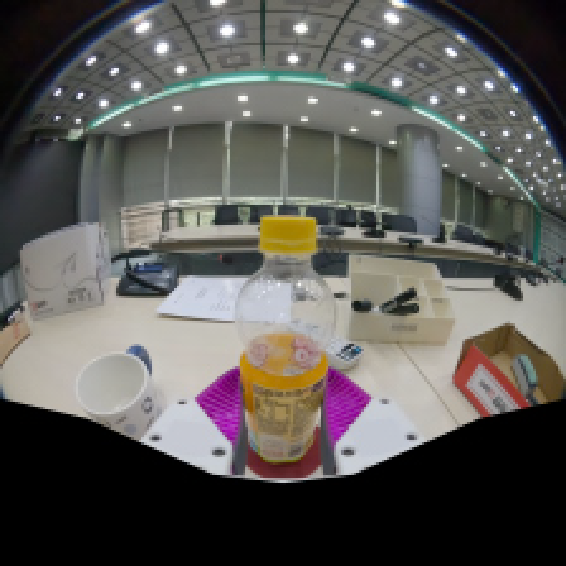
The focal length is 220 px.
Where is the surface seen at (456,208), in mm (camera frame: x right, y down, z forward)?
(6542, -2797, 6030)

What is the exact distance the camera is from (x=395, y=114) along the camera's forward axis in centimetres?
282.2

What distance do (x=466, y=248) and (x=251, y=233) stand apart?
2.317 meters

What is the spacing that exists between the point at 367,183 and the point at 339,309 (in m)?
6.022

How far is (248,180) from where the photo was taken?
471.3cm

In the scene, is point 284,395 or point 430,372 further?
point 430,372

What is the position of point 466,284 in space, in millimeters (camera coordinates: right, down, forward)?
(755, 8, 673)

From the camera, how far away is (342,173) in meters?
5.112

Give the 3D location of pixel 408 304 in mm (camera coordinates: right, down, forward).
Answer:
(198, 35, 310)

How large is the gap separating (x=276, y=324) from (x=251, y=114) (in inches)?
201.74

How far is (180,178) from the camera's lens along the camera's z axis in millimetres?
4280

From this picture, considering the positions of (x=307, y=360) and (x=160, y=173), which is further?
(x=160, y=173)

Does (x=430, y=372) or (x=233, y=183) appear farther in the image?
(x=233, y=183)

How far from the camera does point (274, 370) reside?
4.38 inches

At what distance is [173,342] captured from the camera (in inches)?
13.41

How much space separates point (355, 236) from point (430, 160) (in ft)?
10.630

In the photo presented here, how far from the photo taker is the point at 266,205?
468.2 centimetres

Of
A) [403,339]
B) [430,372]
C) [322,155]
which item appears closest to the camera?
[430,372]

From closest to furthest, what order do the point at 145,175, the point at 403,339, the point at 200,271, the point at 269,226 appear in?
1. the point at 269,226
2. the point at 403,339
3. the point at 200,271
4. the point at 145,175

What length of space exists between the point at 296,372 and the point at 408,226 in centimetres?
361.2

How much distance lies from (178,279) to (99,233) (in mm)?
300

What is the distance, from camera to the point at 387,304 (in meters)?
0.338

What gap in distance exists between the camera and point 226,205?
14.517 ft
